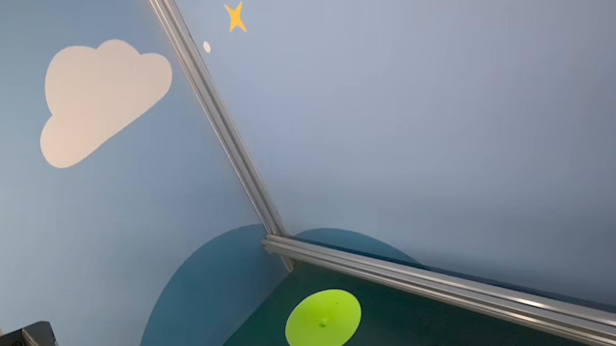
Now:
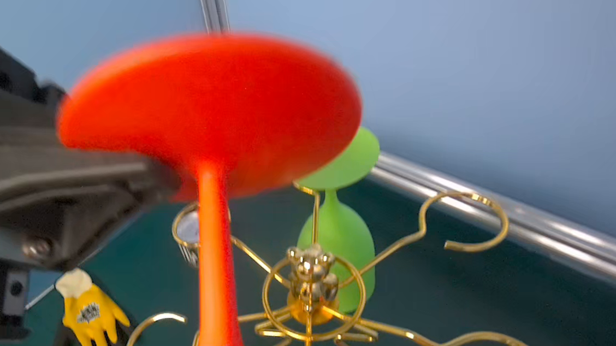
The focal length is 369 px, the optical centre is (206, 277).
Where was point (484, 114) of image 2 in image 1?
[506, 229]
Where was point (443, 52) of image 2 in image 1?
[443, 187]
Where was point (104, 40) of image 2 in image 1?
[165, 228]
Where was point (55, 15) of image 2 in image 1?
[129, 222]
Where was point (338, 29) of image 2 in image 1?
[350, 181]
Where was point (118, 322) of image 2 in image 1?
out of view
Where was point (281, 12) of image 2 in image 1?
[302, 176]
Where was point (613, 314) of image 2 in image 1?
out of view
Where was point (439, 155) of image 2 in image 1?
[480, 267]
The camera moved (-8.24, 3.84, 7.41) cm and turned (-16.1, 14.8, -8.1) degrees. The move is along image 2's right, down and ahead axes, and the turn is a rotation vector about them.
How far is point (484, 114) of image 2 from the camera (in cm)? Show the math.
Same point in image 1: (506, 229)
Lens distortion: small, but non-square pixels can throw off triangulation
Estimated depth ≈ 48.4 cm
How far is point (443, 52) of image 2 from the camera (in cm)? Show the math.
Same point in image 1: (443, 187)
Lens distortion: small, but non-square pixels can throw off triangulation
Estimated depth ≈ 47.4 cm
